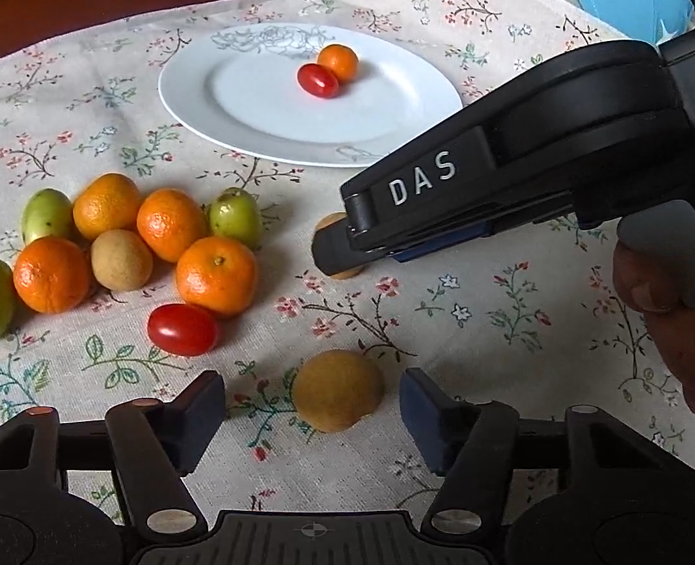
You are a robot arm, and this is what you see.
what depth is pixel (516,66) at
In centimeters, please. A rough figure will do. Somewhere near 37cm.
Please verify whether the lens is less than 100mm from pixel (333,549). Yes.
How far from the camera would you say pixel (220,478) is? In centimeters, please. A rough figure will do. Maybe 15cm.
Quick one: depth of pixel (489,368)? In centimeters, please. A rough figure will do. Estimated at 19cm.
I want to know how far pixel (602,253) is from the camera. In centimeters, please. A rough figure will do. About 25cm.
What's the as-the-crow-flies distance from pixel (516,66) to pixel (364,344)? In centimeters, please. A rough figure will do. Straight line: 31cm.
